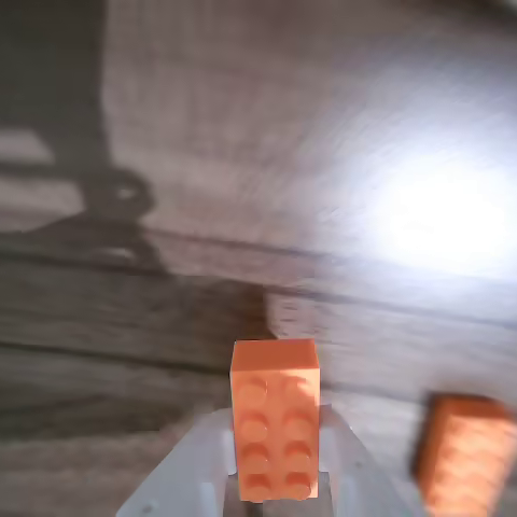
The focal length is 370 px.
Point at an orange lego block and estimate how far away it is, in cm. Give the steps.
Pixel: (274, 374)
Endpoints: (234, 420), (318, 420)
Size in the image = 318 − 234 = 84 px
True size ≈ 1.9 cm
Depth = focal length × true size ÷ size in the image = 370 × 1.9 ÷ 84 = 8.4 cm
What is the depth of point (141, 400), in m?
0.099
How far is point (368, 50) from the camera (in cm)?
7.5
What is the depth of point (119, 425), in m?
0.101
